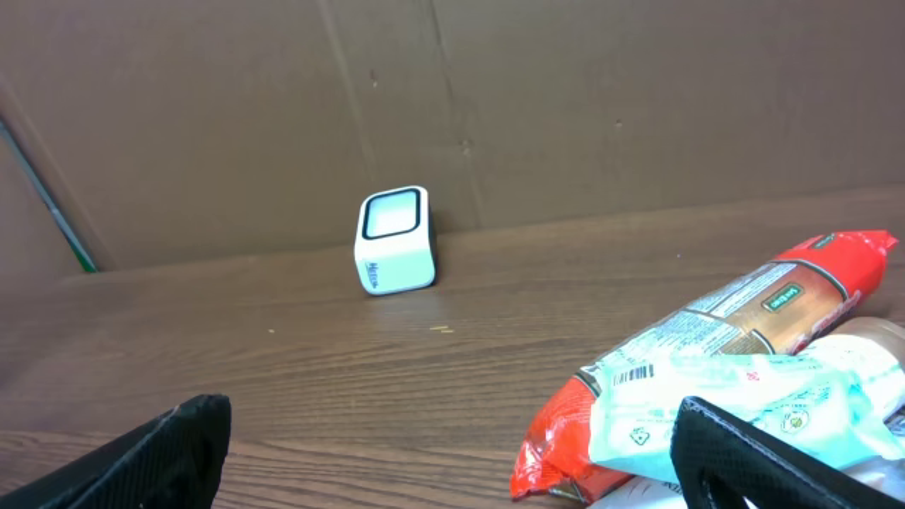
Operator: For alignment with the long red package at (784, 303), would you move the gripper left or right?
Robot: Right.
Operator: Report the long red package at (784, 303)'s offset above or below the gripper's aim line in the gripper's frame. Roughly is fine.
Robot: 0.08 meters down.
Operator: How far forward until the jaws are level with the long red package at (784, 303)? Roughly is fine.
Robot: Approximately 0.18 meters.
